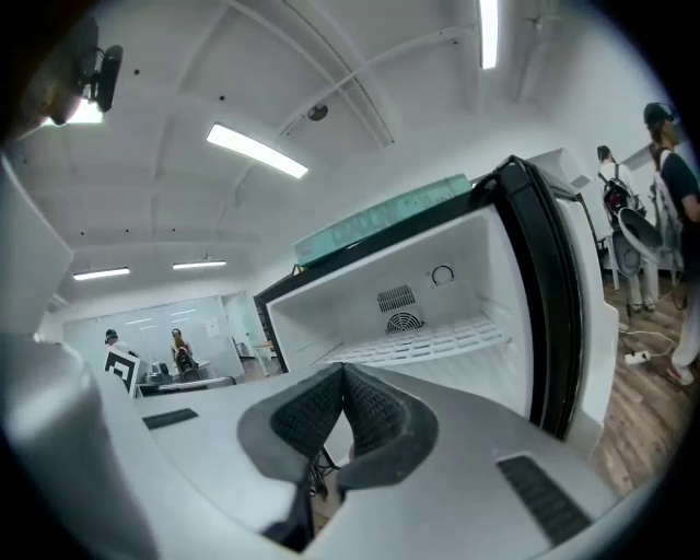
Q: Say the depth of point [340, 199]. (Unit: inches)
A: about 112.7 in
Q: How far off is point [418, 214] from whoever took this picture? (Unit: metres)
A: about 0.161 m
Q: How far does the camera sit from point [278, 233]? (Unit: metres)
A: about 3.650 m
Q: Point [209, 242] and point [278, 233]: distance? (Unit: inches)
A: about 63.5 in
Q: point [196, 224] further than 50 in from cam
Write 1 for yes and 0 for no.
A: 1
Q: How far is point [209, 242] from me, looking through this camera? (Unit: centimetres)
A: about 302.4 cm
